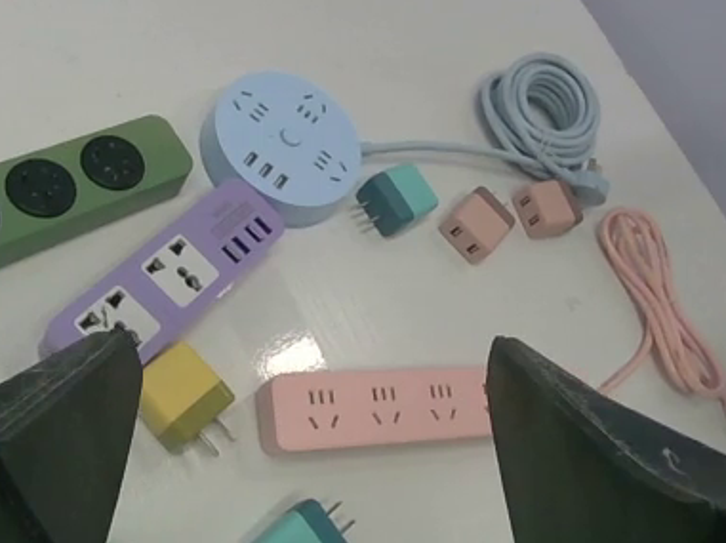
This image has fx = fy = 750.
Q1. Find the teal plug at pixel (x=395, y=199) in the image. Is the purple power strip to the right or left of it?
A: right B: left
A1. B

Q2. Would the gripper's fingertips be past the purple power strip after a 140 mm push forward?
A: No B: Yes
A2. A

